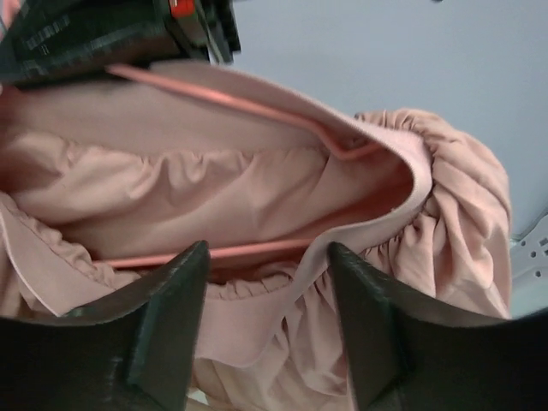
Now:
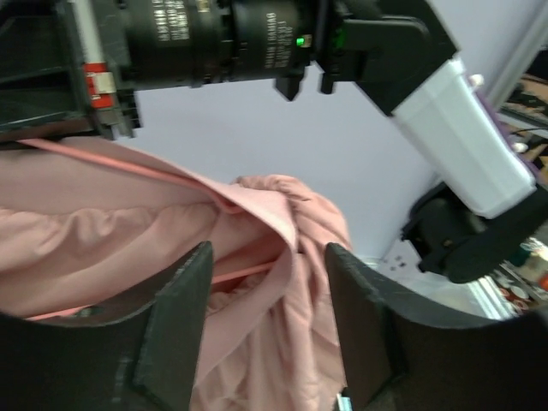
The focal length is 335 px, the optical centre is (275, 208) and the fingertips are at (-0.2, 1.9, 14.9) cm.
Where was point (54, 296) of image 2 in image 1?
[150, 242]
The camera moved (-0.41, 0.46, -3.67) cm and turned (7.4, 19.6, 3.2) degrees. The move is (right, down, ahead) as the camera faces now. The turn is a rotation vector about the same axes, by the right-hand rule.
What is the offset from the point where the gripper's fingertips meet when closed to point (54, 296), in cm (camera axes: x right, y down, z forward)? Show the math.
Same point in image 1: (150, 242)
Lens distortion: small
With the camera's turn undone = (150, 242) rotated by (-7.4, -19.6, -3.2) degrees = (-9, 313)
Disparity in x = -9 - 54 = -63 px
Pixels from centre = -9 - 275 = -284 px
Depth = (focal length * move right - pixels from centre * move ahead) / disparity = (335 * (-0.41) - (-284) * (-3.67)) / (-63) = (-137.35 - 1042.28) / (-63) = -1179.63 / (-63) = 18.7 cm
Right of the camera ≈ -12.5 cm
Down from the camera ≈ 5.0 cm
Offset = (right, down, depth) - fingertips = (-12.5, 5.0, 18.7) - (-0.2, 1.9, 14.9) = (-12.3, 3.1, 3.8) cm
Between the fingers? no
